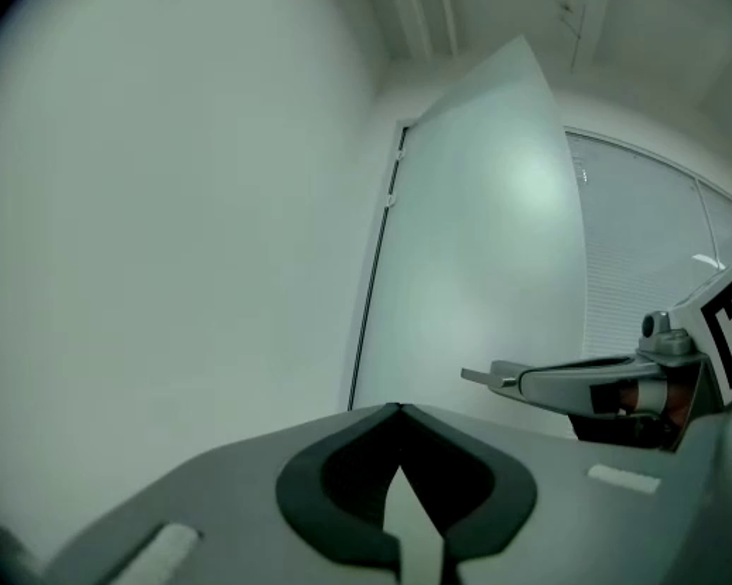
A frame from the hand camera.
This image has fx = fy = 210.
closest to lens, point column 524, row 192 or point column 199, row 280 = point column 199, row 280
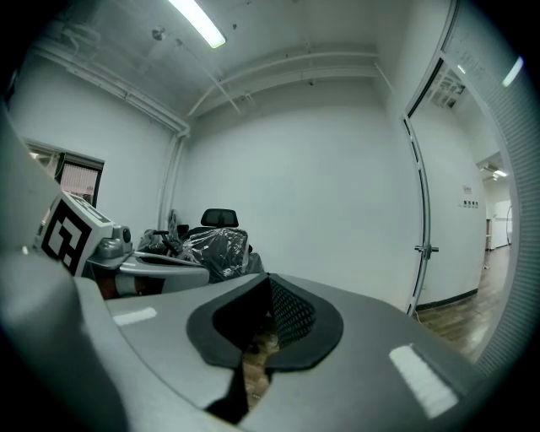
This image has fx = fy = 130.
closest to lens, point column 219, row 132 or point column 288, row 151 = point column 288, row 151
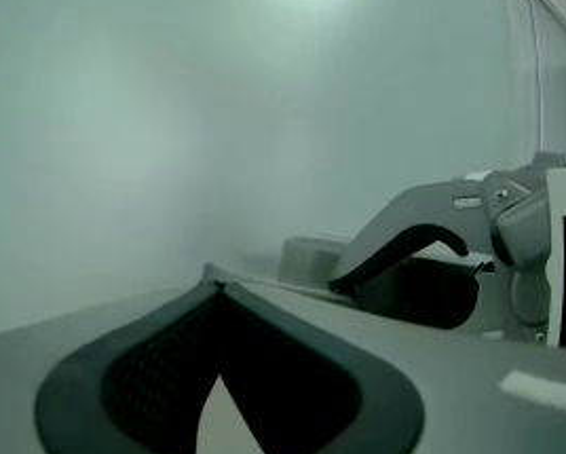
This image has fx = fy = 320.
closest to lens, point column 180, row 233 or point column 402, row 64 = point column 180, row 233
